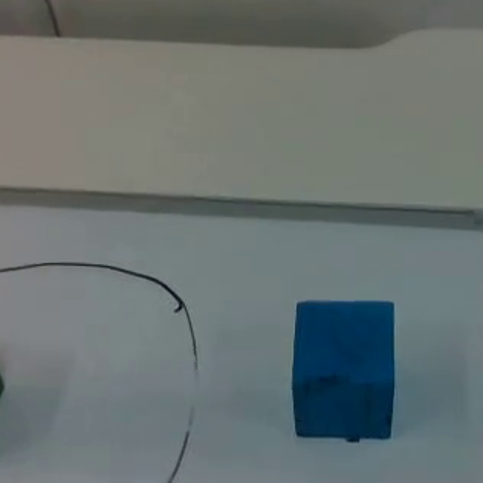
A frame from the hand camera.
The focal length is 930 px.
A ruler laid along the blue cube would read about 2.7 inches.
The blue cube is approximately 1.9 inches in width.
